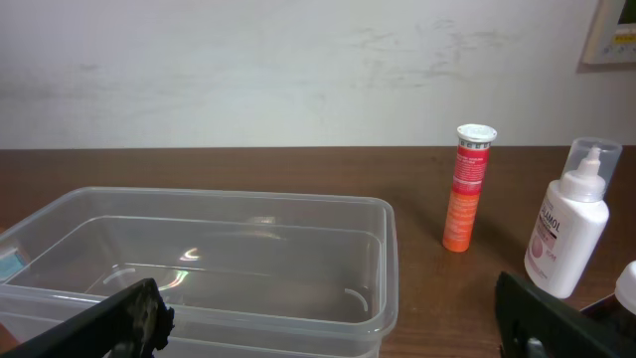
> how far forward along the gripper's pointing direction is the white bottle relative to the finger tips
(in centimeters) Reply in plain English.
Approximately 15 cm.
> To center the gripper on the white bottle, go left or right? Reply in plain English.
Hmm, right.
